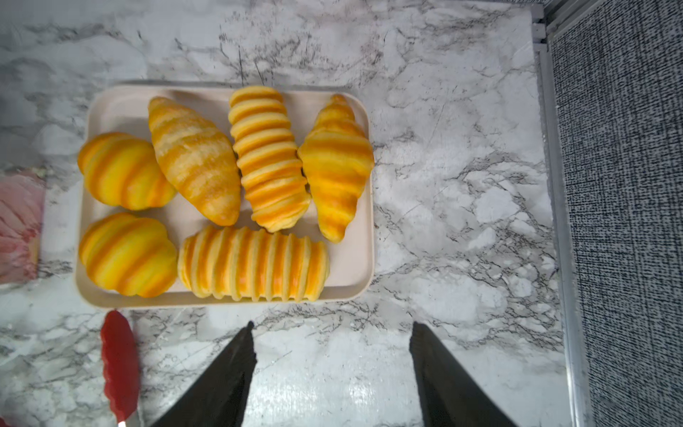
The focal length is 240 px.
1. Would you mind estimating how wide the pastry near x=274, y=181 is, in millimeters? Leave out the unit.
61
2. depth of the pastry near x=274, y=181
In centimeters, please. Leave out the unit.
23.5
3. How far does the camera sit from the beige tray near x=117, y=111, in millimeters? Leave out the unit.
268
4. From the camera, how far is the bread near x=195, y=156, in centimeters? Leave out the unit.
22.1
